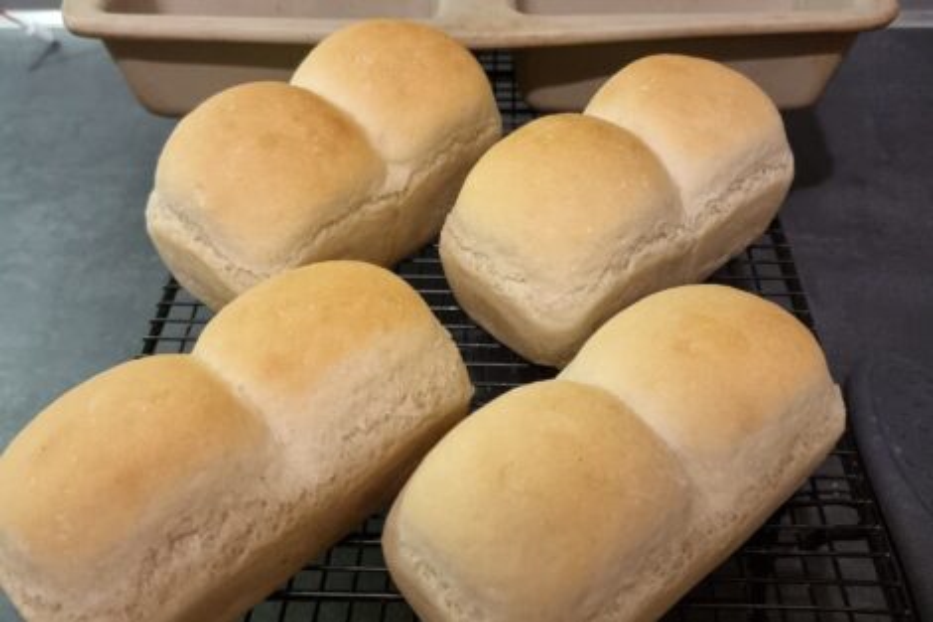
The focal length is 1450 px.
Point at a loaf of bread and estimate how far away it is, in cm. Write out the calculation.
Location: (322, 159)
Edge pixels: (155, 243), (485, 76)
Size in the image = √((485 − 155)² + (243 − 76)²) = 370 px
True size ≈ 14.0 cm
Distance from the camera = focal length × true size / size in the image = 1450 × 14.0 / 370 = 54.9 cm
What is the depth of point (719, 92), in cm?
56.1
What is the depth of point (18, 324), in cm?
66.9
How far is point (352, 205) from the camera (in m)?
0.545
